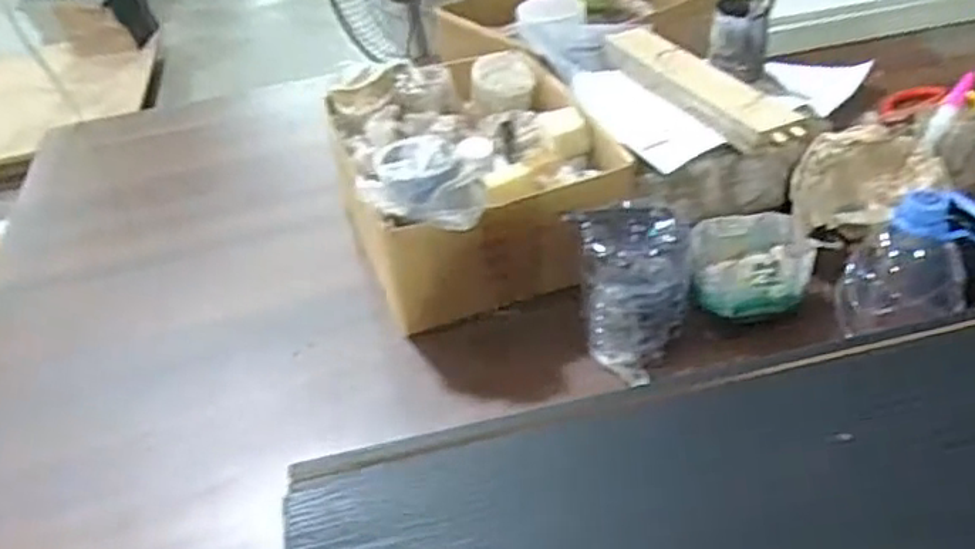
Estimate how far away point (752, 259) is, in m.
0.71
